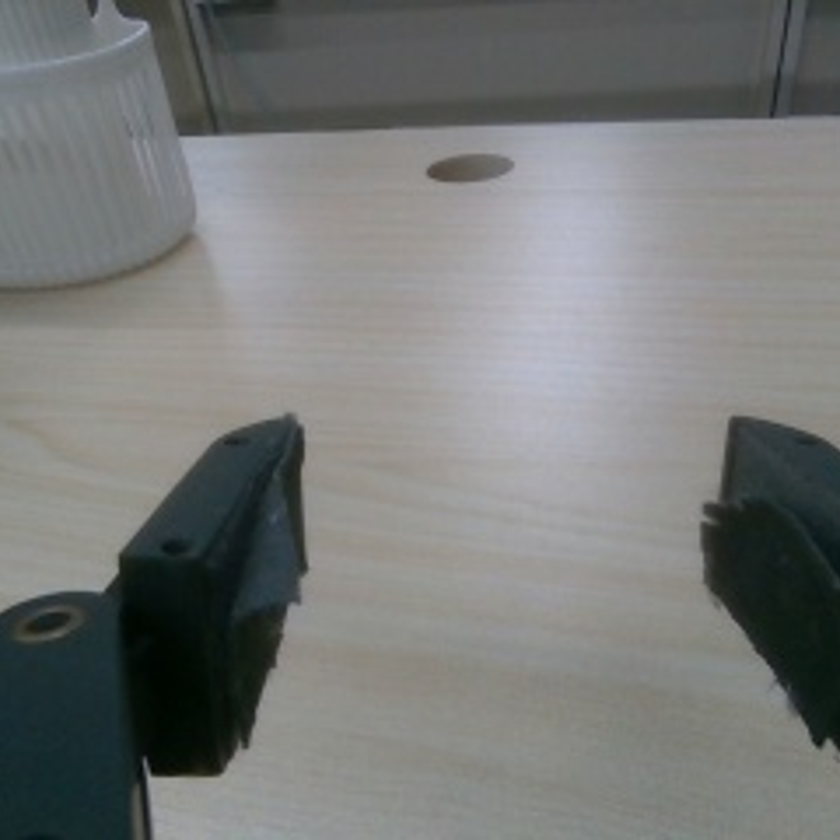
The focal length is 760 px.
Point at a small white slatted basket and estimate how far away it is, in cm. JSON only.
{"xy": [26, 166], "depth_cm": 31.1}
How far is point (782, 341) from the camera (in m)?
0.257
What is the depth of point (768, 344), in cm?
25.6
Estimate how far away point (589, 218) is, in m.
0.353
